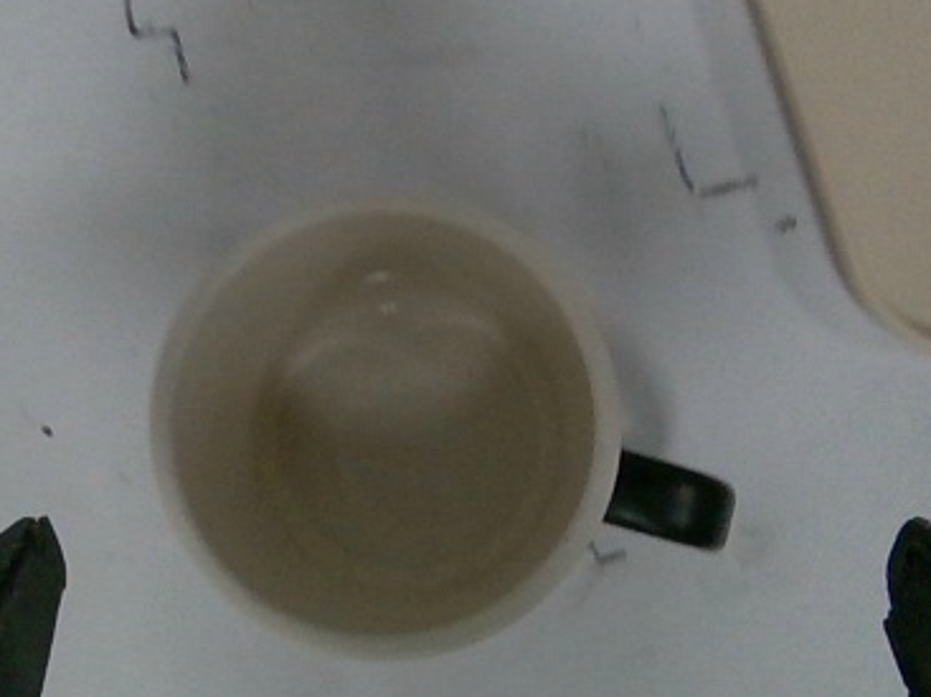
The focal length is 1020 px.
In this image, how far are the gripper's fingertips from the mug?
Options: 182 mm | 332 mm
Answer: 182 mm
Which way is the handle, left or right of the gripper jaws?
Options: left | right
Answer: right
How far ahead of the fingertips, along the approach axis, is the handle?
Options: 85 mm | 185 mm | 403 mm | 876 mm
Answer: 85 mm
